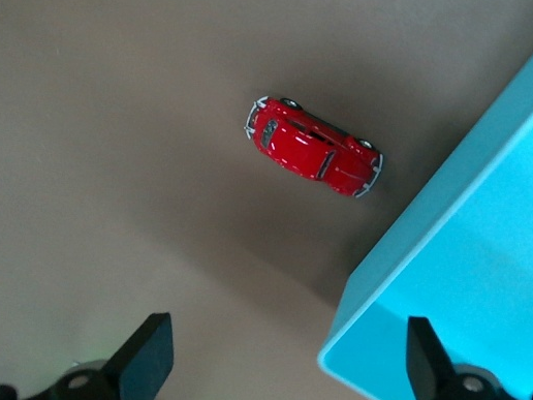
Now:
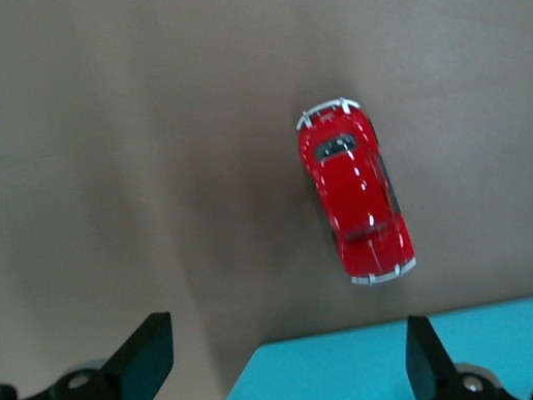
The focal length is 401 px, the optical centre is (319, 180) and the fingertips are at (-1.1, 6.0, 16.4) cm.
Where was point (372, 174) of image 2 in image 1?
[299, 131]
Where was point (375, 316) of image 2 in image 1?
[397, 205]
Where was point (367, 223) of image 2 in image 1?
[323, 160]
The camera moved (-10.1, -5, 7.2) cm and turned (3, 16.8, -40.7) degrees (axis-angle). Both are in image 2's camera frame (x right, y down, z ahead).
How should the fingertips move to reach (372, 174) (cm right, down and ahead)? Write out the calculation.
In image 1: (299, 131)
Lens distortion: small
Without the rotation = (299, 131) rotated by (-3, -16.8, 40.7) degrees = (219, 106)
Parallax in x = 219 − 372 = -153 px
Pixels from centre = 219 − 319 = -100 px
Depth = (focal length × move right − pixels from centre × move ahead) ÷ parallax = (401 × (-10.1) − (-100) × 7.2) ÷ (-153) = (-4050.1 − (-720)) ÷ (-153) = -3330.1 ÷ (-153) = 21.8 cm
Right of the camera = (x − centre x) × depth ÷ focal length = (372 − 319) × 21.8 ÷ 401 = 2.9 cm
Down from the camera = (y − centre y) × depth ÷ focal length = (174 − 180) × 21.8 ÷ 401 = -0.3 cm
Offset = (right, down, depth) − fingertips = (2.9, -0.3, 21.8) − (-1.1, 6.0, 16.4) = (4.0, -6.3, 5.4) cm
Between the fingers? no
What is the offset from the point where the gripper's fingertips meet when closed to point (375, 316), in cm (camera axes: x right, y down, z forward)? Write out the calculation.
In image 1: (397, 205)
Lens distortion: small
Without the rotation = (397, 205) rotated by (-3, -16.8, 40.7) degrees = (246, 229)
Parallax in x = 246 − 375 = -129 px
Pixels from centre = 246 − 319 = -73 px
Depth = (focal length × move right − pixels from centre × move ahead) ÷ parallax = (401 × (-10.1) − (-73) × 7.2) ÷ (-129) = (-4050.1 − (-525.6)) ÷ (-129) = -3524.5 ÷ (-129) = 27.3 cm
Right of the camera = (x − centre x) × depth ÷ focal length = (375 − 319) × 27.3 ÷ 401 = 3.8 cm
Down from the camera = (y − centre y) × depth ÷ focal length = (316 − 180) × 27.3 ÷ 401 = 9.3 cm
Offset = (right, down, depth) − fingertips = (3.8, 9.3, 27.3) − (-1.1, 6.0, 16.4) = (4.9, 3.3, 10.9) cm
Between the fingers? no
